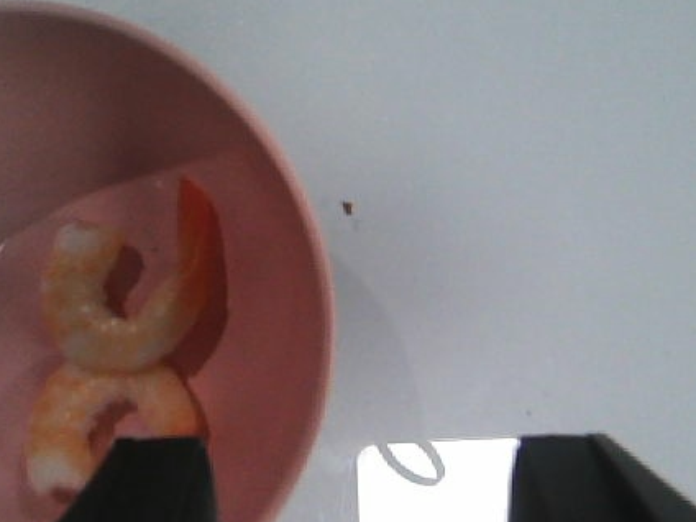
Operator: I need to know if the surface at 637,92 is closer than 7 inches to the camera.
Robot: No.
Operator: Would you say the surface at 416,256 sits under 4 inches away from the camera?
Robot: No.
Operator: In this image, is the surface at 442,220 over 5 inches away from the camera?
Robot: Yes.
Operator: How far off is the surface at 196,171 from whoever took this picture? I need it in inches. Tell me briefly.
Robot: Maybe 8.1 inches.
